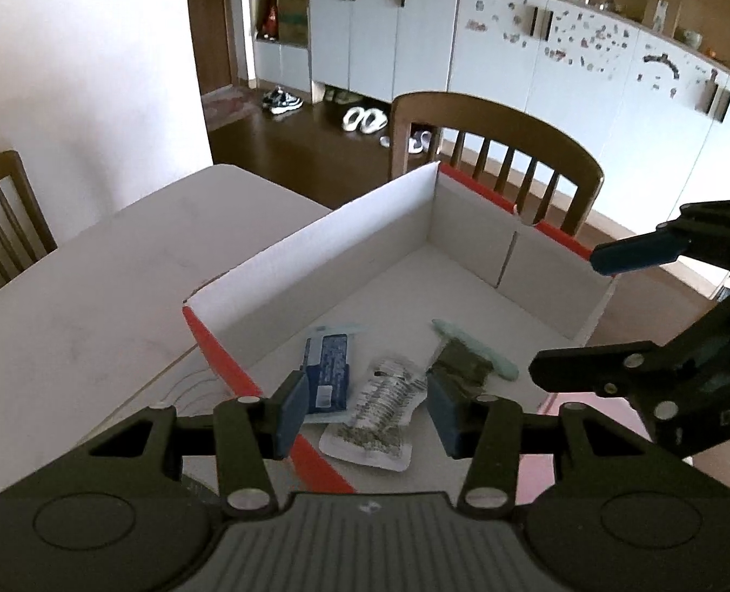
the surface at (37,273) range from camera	41.7 centimetres
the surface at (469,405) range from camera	10.4 centimetres
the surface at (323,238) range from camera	33.0 centimetres
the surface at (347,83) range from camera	225.1 centimetres
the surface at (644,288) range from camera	151.6 centimetres
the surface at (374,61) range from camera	201.9 centimetres
